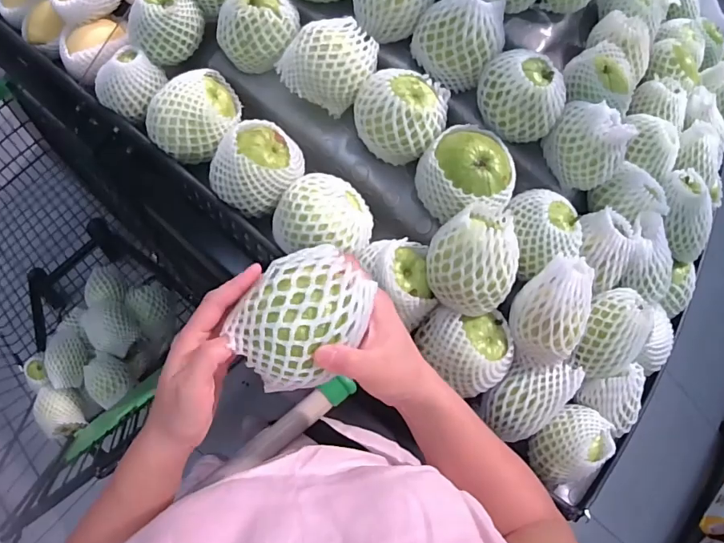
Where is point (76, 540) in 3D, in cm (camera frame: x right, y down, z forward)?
(-22.8, 23.9, 32.6)

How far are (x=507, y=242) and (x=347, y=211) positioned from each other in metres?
0.156

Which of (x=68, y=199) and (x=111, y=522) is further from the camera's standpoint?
(x=68, y=199)

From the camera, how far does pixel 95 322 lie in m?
0.826

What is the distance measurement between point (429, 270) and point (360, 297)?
145 millimetres

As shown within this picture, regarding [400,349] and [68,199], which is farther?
[68,199]

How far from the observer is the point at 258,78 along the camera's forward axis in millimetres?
559

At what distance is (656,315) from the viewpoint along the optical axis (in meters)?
0.500

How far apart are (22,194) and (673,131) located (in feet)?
4.132

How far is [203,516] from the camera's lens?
0.293 m

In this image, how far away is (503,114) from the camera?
47.8 centimetres

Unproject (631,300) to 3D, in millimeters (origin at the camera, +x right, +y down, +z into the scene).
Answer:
(296, 33, 478)

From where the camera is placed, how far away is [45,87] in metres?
0.611

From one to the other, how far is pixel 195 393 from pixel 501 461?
266 millimetres

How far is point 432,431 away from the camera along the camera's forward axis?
387 millimetres

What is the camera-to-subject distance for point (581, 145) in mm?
466

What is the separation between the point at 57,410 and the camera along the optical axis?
0.764 meters

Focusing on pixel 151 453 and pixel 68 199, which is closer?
pixel 151 453

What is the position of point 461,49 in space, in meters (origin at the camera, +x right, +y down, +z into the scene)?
(0.114, -0.225, 0.472)

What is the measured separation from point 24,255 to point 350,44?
2.914ft

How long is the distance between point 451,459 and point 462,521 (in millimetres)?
101
